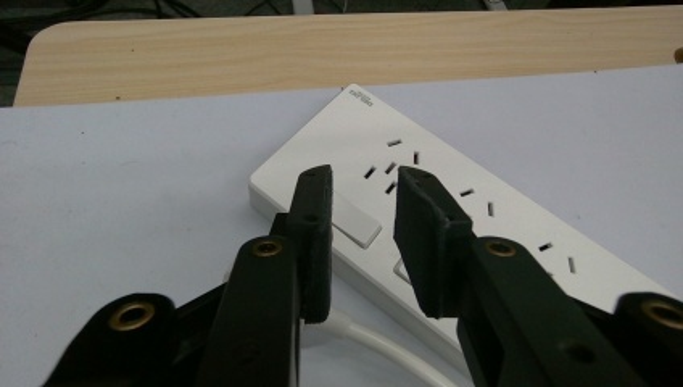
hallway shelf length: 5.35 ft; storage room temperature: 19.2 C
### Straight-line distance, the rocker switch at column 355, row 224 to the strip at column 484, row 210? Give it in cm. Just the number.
6.5

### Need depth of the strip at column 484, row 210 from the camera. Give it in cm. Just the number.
17.0

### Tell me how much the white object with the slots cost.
Can't tell from the photo.

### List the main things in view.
Power strip, white cable, black gripper fingers, white surface, wooden edge

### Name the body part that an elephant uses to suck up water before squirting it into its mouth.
An elephant uses its trunk to suck up water.

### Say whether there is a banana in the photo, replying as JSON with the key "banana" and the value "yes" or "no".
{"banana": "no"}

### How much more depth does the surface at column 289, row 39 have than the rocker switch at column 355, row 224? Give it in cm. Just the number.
11.7

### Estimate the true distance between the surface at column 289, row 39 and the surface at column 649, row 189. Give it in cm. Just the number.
26.9

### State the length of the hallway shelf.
5.35 ft

